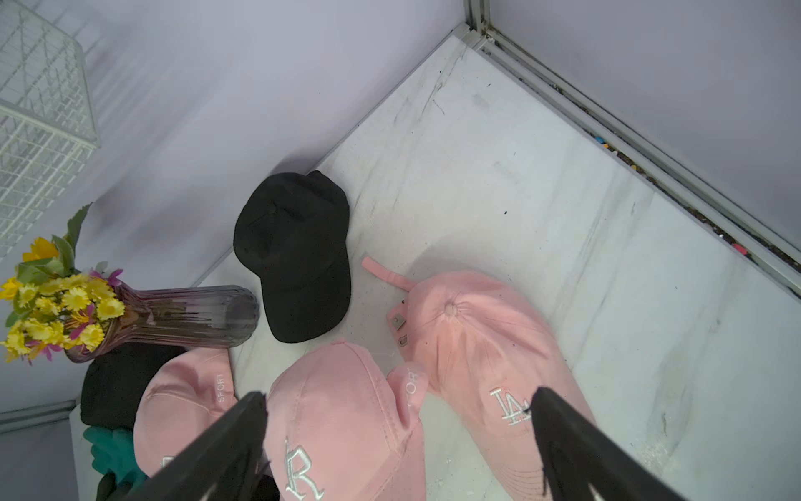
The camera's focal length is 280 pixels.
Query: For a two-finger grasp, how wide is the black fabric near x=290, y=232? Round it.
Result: roughly 0.17 meters
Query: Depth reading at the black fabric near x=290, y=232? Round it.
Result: roughly 0.42 meters
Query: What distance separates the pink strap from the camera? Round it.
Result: roughly 0.44 meters
